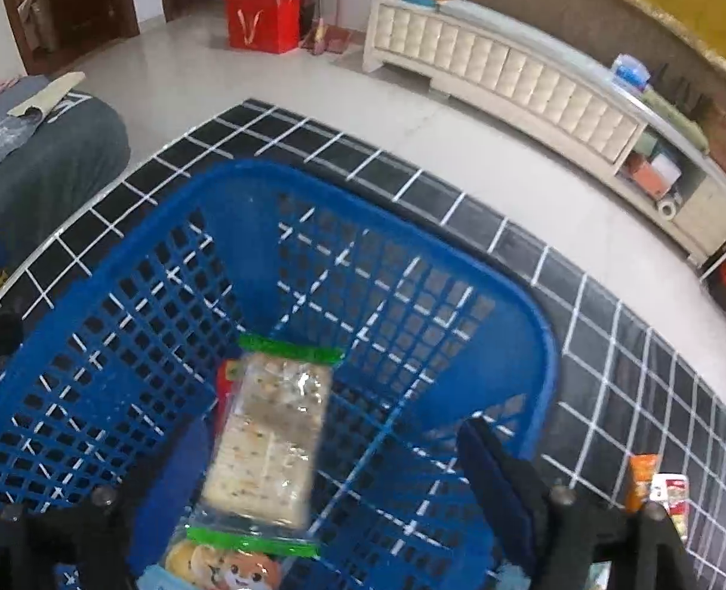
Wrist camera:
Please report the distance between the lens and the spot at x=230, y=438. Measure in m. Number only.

0.174

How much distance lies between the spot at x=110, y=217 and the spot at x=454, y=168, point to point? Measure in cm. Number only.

98.0

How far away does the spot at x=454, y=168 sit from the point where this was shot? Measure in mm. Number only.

1053

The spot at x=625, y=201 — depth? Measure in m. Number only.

1.155

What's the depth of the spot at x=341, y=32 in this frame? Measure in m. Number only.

1.488

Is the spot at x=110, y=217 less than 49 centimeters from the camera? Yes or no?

yes

